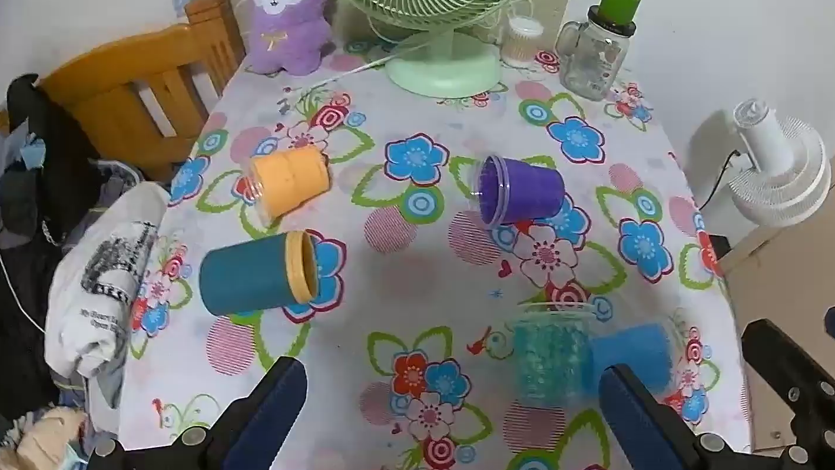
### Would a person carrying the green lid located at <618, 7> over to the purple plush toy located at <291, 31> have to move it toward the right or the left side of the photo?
left

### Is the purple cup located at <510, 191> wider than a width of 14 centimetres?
No.

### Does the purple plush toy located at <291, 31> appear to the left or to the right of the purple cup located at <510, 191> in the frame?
left

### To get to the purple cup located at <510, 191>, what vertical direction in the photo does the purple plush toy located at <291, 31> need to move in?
down

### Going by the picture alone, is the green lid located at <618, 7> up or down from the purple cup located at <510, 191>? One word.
up

